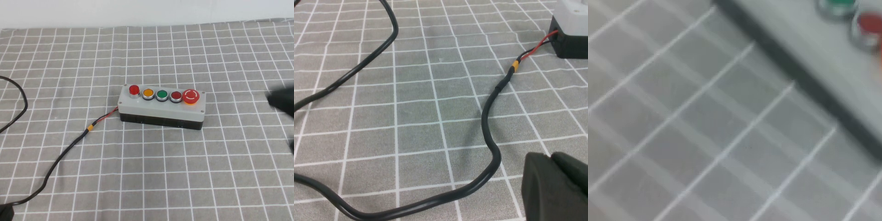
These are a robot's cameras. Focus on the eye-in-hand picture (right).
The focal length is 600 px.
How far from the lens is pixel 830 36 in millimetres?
414

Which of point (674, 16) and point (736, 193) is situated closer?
point (736, 193)

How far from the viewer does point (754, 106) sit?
1.502 ft

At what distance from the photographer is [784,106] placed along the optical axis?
1.506ft

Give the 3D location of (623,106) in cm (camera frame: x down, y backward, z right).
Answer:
(-0.3, -45.3, -8.2)

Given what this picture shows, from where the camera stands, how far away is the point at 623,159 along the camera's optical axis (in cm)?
43.1

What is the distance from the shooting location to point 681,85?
465 millimetres

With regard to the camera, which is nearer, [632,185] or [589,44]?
[632,185]

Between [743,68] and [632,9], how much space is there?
107 millimetres

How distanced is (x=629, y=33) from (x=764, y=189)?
0.171 meters

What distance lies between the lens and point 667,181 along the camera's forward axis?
424 millimetres

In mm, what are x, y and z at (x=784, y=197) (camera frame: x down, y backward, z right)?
(61, -422, 35)

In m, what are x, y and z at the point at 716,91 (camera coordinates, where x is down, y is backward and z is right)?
(-0.015, -0.463, -0.015)

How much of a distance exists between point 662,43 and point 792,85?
110mm

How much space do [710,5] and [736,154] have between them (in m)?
0.142

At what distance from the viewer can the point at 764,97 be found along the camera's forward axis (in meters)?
0.462

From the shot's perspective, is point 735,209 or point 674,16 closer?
point 735,209

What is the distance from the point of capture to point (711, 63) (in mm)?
477

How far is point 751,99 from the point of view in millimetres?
461

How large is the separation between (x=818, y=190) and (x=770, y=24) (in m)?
0.127

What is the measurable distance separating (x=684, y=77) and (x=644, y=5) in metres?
0.080
